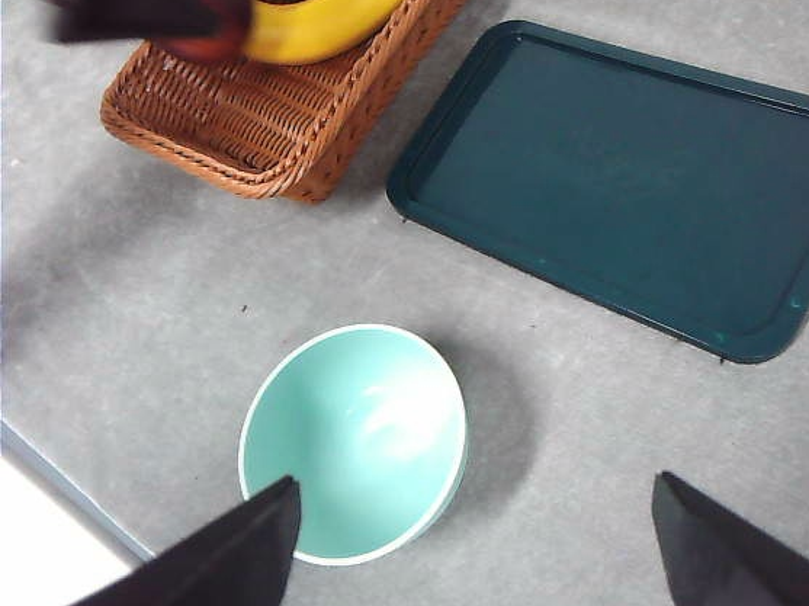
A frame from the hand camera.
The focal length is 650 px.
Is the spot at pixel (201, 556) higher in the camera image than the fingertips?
no
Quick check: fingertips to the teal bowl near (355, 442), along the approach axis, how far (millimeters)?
228 mm
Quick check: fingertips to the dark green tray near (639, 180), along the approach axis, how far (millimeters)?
292 mm
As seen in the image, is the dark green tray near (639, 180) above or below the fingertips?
above
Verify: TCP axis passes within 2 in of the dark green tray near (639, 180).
no
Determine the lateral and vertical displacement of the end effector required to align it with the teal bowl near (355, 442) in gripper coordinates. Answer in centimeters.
left 7.1 cm, down 12.2 cm
